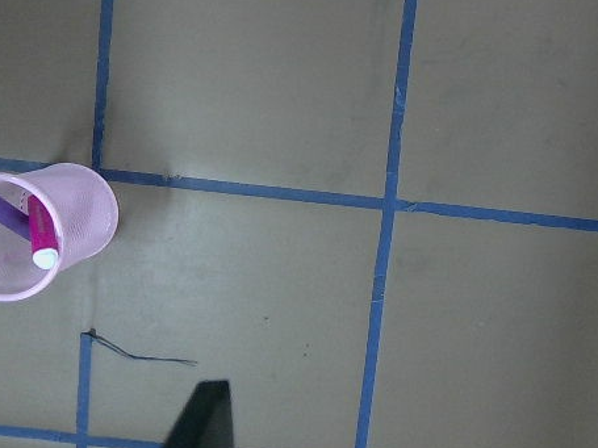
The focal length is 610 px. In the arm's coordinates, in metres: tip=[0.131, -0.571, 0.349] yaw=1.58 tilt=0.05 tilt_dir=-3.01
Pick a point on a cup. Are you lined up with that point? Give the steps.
Cup: pixel (87, 210)
Going straight down, the gripper lands at: (386, 214)
Gap right in the picture ≈ -0.227 m
Gap up in the picture ≈ 0.015 m
Picture right, in the arm's axes = (cos(yaw), sin(yaw)) = (cos(1.58), sin(1.58)) = (-0.009, 1.000)
Picture up, in the arm's axes = (-sin(yaw), cos(yaw)) = (-1.000, -0.009)
Move = gap right × picture right + gap up × picture up = -0.227 × (-0.009, 1.000) + 0.015 × (-1.000, -0.009) = (-0.013, -0.227) m
New position = tip + move = (0.131, -0.571) + (-0.013, -0.227) = (0.118, -0.798) m
Distance to move = √((-0.013)² + (-0.227)²) = 0.227 m
Lined up (within 0.02 m)? 0.227 ≥ 0.02, so no
